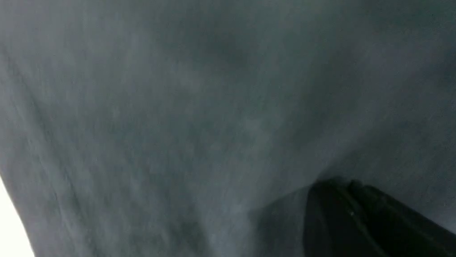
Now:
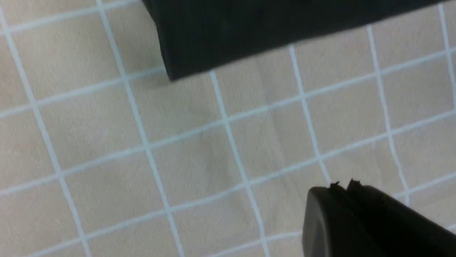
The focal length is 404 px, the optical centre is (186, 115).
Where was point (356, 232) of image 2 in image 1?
on the gripper
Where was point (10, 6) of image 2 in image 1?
out of view
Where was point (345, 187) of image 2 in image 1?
on the gripper
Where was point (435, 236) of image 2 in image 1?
on the gripper
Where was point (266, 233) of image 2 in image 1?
out of view
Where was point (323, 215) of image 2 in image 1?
on the gripper
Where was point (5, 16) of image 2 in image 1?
out of view
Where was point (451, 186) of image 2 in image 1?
out of view
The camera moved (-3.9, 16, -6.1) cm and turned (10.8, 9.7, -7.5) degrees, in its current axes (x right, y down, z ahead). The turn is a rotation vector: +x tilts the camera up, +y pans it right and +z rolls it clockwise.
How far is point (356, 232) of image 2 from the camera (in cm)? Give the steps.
In image 1: it moves with the camera, so can't triangulate
Depth by eye ≈ 8.8 cm
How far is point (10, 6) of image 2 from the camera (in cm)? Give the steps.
In image 1: out of view, so can't triangulate
Depth by eye ≈ 19.6 cm
